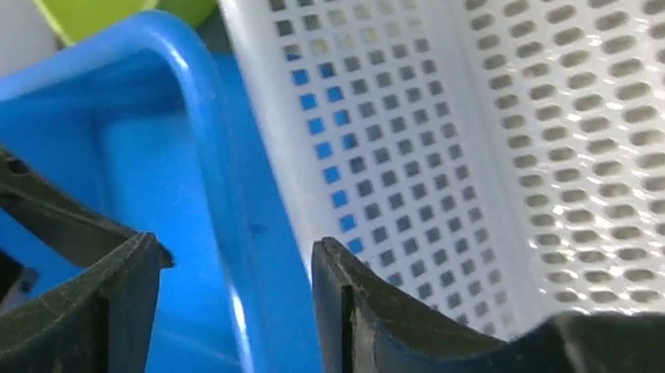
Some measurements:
Prompt: How far forward along the gripper's axis does the container at (135, 120) sit relative to the gripper's fingertips in centimeters? Digits only.
Response: 26.3

Prompt: left or right of the gripper, the container at (135, 120)?
Response: left

